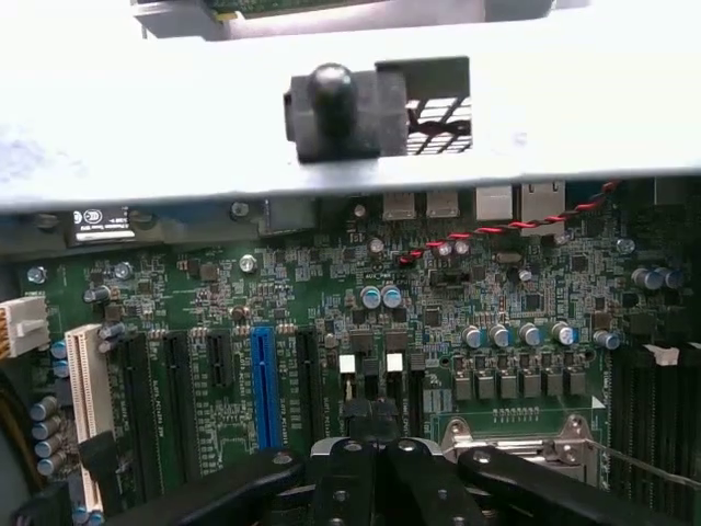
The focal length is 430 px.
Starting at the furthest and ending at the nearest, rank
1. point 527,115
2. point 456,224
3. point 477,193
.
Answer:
point 456,224 → point 477,193 → point 527,115

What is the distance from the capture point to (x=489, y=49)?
1.74 inches

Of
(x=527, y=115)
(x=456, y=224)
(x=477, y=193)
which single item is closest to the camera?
(x=527, y=115)

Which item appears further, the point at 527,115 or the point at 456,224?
the point at 456,224

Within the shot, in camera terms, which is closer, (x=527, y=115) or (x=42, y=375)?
(x=527, y=115)

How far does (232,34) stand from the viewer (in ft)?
0.651

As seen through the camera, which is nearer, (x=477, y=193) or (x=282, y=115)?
(x=282, y=115)

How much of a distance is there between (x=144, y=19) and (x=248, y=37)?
0.045 m

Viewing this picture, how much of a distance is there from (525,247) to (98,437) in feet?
0.684

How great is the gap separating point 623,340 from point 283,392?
0.524 ft

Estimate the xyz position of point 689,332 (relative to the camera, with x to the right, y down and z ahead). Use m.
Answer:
(0.155, 0.029, 0.195)

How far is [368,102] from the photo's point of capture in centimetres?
4.4

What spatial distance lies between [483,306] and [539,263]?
1.24 inches

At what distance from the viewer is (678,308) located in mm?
195

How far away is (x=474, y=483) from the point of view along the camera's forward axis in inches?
3.65

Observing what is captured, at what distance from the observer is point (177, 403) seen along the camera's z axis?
0.200 m

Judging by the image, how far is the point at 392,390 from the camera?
0.656 feet

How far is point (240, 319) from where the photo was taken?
20.1cm

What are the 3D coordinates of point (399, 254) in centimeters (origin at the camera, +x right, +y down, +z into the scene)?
(2.1, -0.6, 18.6)

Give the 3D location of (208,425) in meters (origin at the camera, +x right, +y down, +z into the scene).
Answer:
(-0.068, 0.076, 0.207)

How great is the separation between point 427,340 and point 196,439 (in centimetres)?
12.0

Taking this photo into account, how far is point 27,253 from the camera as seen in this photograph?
7.59 inches

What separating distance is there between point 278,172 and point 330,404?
0.175 meters
